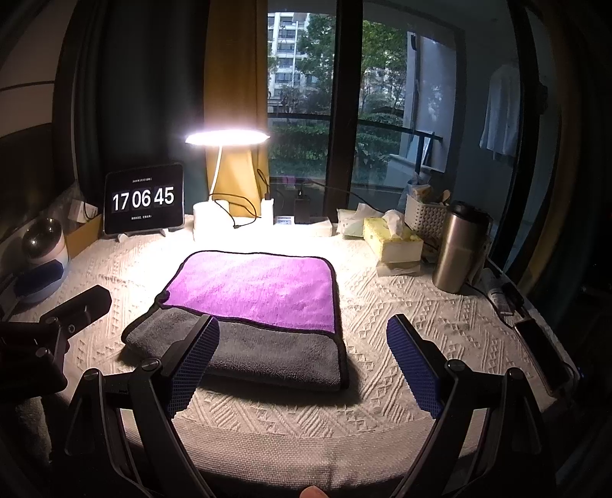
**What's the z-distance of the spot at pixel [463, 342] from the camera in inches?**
Depth: 11.1 inches.

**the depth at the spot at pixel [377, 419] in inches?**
Depth: 7.8 inches.

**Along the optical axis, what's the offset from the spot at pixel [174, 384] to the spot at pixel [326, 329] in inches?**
My estimate is 10.0 inches.

